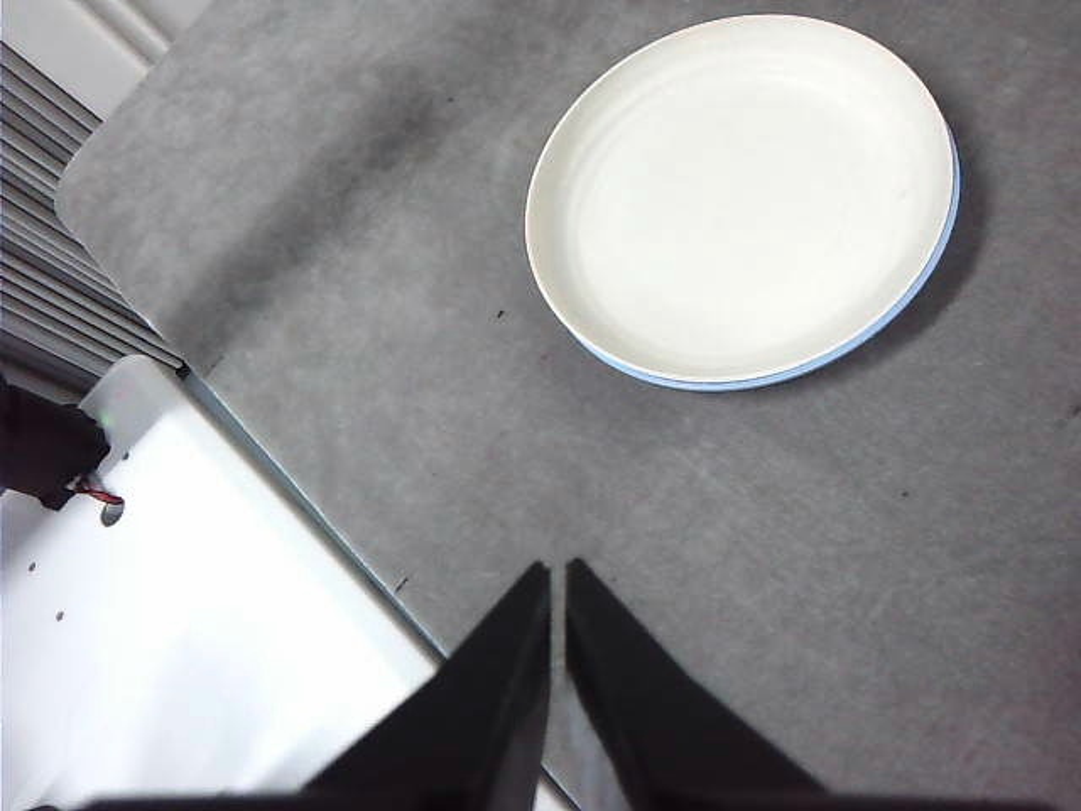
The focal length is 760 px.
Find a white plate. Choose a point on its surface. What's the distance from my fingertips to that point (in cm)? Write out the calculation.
Where the fingertips would meet: at (560, 586), depth ≈ 12.3 cm
White plate: at (738, 190), depth ≈ 39.4 cm
Forward = object depth - fingertip depth = 39.4 - 12.3 = 27.1 cm
Right of the fingertips ≈ 9.5 cm
Down from the fingertips ≈ -14.0 cm
Total distance = √(forward² + right² + down²) = √(27.1² + 9.5² + (-14.0)²) = 31.9 cm
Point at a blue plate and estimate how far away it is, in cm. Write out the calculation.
Location: (919, 281)
Edge pixels: (550, 309), (933, 96)
Apparent size = √((933 - 550)² + (309 - 96)²) = 438 px
True size ≈ 20.0 cm
Distance = focal length · true size / apparent size = 760 · 20.0 / 438 = 34.7 cm
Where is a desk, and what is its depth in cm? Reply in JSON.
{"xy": [811, 541], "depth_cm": 32.2}
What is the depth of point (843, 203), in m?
0.367
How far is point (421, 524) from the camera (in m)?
0.399
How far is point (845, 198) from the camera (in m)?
0.368
